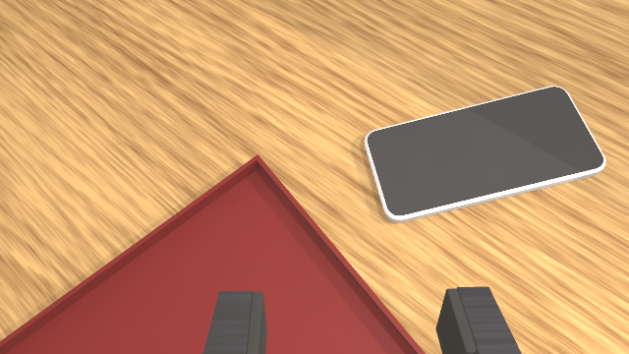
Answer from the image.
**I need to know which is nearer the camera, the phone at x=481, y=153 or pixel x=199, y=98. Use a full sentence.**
Between pixel x=199, y=98 and the phone at x=481, y=153, the nearer to the camera turns out to be the phone at x=481, y=153.

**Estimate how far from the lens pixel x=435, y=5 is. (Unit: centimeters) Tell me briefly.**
The range from the camera to pixel x=435, y=5 is 37.1 centimeters.

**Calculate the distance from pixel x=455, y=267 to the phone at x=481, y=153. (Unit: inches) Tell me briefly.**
From pixel x=455, y=267 to the phone at x=481, y=153 it is 3.0 inches.

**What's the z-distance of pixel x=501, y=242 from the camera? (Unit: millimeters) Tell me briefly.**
The z-distance from the camera to pixel x=501, y=242 is 282 millimeters.

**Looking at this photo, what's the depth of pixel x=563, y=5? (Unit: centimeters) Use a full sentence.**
Seen from the camera, pixel x=563, y=5 lies at a depth of 35.4 centimeters.

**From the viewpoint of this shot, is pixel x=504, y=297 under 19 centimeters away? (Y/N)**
N

